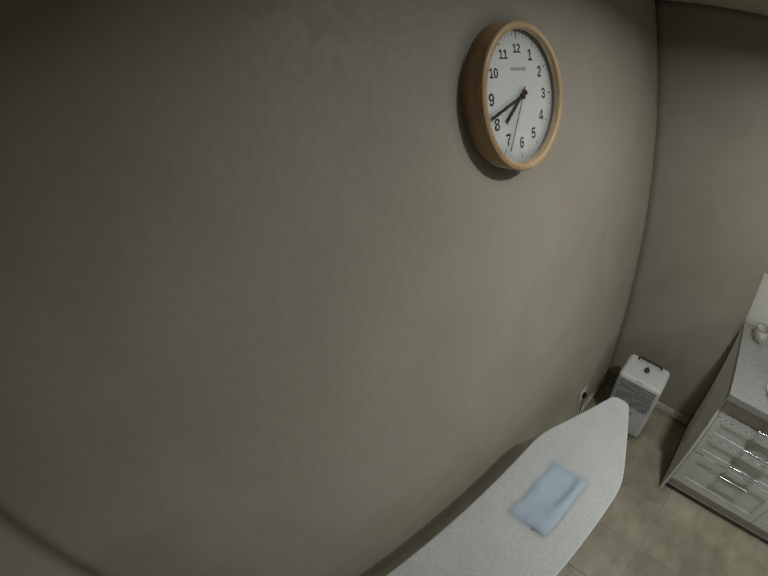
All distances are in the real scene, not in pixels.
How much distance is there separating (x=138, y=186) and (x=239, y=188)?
0.120 metres

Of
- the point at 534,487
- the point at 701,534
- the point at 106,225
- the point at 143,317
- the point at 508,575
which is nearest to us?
the point at 106,225

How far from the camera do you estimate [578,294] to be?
1.253 m

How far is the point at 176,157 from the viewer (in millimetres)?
344

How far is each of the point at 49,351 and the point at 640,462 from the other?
2.641m

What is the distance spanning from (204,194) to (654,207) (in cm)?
208.6

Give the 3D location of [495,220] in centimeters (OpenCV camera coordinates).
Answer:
(23.2, -14.0, 74.4)

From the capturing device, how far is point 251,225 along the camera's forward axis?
0.432 m

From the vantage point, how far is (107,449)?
0.387 metres

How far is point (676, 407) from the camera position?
1894mm

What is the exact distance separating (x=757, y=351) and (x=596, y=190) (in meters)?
1.317

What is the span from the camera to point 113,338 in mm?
360

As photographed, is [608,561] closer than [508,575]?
No

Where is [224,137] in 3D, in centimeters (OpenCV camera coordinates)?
(-17.9, -16.9, 37.0)

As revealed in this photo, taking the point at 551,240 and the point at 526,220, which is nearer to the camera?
the point at 526,220

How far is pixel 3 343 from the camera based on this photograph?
0.864 ft

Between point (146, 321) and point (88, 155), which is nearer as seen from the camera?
point (88, 155)

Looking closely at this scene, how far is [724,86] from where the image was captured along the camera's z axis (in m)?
1.004

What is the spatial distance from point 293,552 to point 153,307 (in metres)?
0.728

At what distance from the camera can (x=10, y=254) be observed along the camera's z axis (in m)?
0.251

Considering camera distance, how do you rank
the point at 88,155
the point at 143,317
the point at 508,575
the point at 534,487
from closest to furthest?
the point at 88,155, the point at 143,317, the point at 508,575, the point at 534,487

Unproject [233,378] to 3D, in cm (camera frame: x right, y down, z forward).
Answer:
(-21.3, 12.8, 48.9)

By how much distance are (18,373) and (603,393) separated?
9.441 ft
